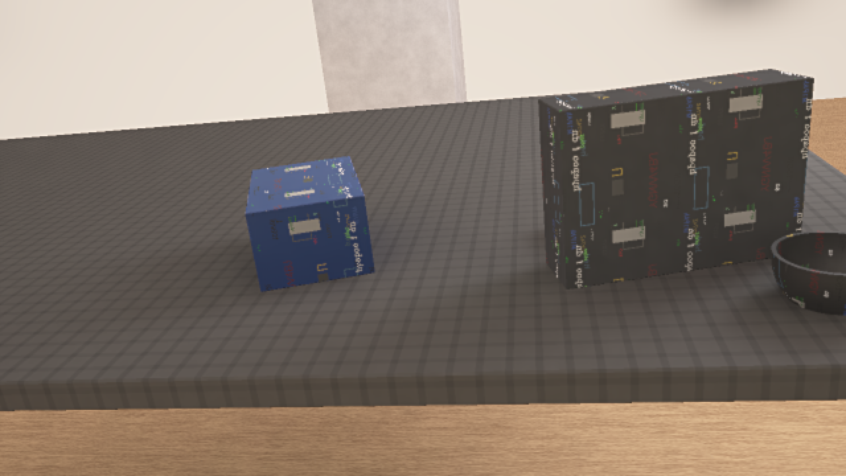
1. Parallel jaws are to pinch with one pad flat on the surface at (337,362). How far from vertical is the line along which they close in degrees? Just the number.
0
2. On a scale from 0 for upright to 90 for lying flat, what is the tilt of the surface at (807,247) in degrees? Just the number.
9
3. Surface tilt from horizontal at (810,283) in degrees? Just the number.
83
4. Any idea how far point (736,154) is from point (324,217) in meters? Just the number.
0.390
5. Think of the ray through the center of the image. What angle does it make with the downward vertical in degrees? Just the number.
69
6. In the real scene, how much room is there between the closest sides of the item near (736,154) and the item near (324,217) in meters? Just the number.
0.176
